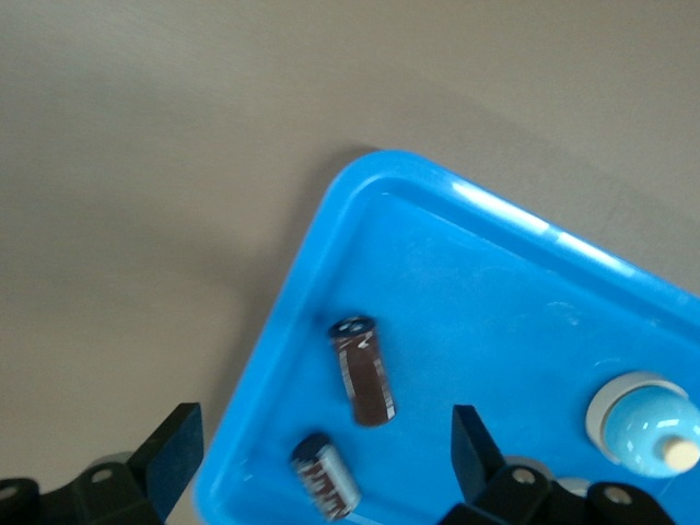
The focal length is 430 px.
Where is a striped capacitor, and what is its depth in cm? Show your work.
Pixel: (326, 474)
Opposite edges: (306, 489), (345, 465)
Size in the image = √((345 - 306)² + (489 - 465)²) = 46 px
Actual size ≈ 2.7 cm
Depth = focal length · actual size / size in the image = 430 · 2.7 / 46 = 25.2 cm
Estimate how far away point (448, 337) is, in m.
0.269
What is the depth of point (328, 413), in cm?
27.9
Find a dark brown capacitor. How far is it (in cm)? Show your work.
Pixel: (364, 370)
Opposite edges: (349, 317), (380, 424)
Size in the image = √((380 - 349)² + (424 - 317)²) = 111 px
Actual size ≈ 6.6 cm
Depth = focal length · actual size / size in the image = 430 · 6.6 / 111 = 25.6 cm
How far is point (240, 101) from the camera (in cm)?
23.2
